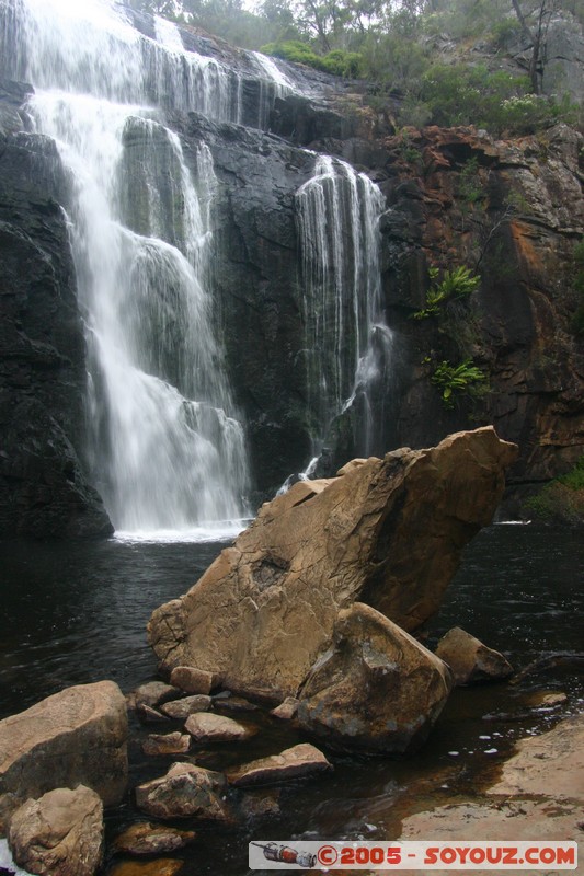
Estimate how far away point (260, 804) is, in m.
4.592
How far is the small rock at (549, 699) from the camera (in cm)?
623.0
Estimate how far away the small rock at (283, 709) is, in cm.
597.3
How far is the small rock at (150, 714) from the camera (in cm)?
599.2
